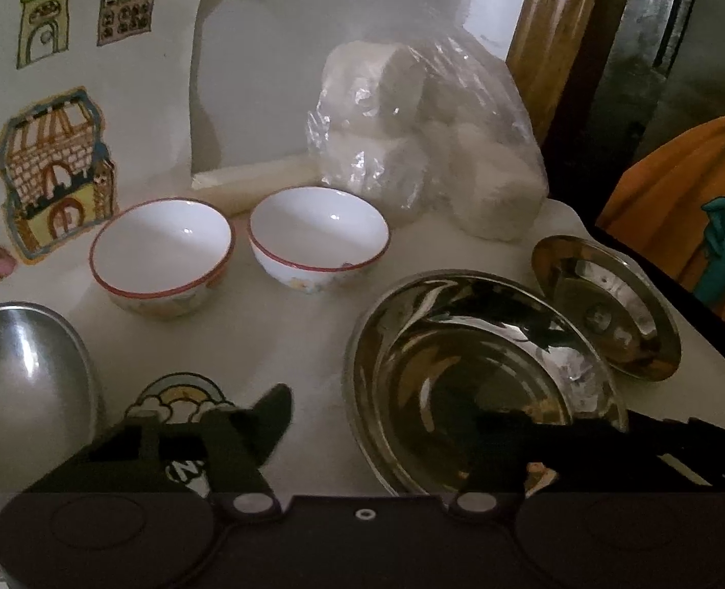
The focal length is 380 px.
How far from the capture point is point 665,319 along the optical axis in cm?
26.1

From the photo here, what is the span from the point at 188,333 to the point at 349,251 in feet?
0.375

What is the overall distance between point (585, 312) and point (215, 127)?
32.2 centimetres

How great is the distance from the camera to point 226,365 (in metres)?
0.189

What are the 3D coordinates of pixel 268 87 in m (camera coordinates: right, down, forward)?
(-0.073, -0.160, 0.258)

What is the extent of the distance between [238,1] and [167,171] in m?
0.129

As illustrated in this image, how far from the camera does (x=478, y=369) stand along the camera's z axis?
0.204 meters

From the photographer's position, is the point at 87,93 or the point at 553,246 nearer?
the point at 87,93

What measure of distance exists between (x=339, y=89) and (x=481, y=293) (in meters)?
0.160

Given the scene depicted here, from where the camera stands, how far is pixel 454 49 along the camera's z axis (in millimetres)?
222

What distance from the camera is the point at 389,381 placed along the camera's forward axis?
0.608ft

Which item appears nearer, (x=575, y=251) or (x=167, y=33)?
(x=167, y=33)

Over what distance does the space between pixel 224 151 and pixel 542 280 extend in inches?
10.22

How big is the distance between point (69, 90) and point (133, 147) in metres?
0.064

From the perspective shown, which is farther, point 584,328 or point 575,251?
point 575,251

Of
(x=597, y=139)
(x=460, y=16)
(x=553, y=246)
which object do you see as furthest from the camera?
(x=597, y=139)

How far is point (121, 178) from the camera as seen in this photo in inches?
8.22

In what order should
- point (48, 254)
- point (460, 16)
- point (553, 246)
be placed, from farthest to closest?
point (460, 16)
point (553, 246)
point (48, 254)

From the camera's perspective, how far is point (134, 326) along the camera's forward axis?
0.191 m

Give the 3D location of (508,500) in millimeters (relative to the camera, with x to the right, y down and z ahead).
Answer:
(26, 36, 57)

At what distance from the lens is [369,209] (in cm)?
25.3

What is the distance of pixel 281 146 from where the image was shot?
0.990 feet

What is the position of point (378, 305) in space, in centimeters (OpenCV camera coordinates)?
(0.8, 0.6, 19.5)
